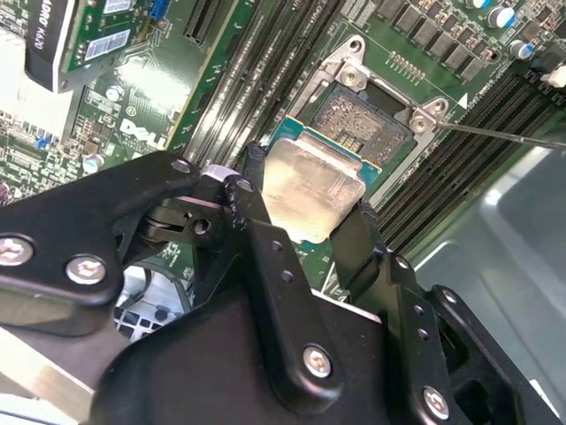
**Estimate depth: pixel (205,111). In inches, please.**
Around 7.2 inches.

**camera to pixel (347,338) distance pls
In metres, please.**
Around 0.080 metres.

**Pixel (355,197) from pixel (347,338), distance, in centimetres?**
Around 7.5 centimetres.

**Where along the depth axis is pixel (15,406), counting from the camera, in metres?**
Around 0.207 metres.

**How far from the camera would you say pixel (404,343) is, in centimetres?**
Around 7.9 centimetres.

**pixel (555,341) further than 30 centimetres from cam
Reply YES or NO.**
NO.

